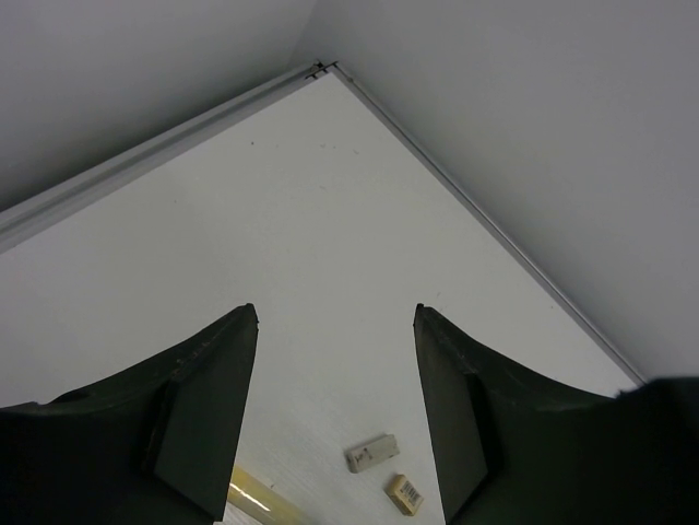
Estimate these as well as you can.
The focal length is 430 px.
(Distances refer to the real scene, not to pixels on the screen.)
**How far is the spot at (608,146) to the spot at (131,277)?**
Approximately 0.613 m.

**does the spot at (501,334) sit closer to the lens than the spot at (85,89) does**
nope

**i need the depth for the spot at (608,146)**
It's 0.583 m away.

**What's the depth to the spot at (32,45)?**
Estimated at 0.362 m.

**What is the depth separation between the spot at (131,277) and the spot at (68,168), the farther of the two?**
About 0.114 m further away.

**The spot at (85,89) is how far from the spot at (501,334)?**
My estimate is 0.581 m.

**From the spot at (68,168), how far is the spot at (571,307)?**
Estimated: 0.751 m.

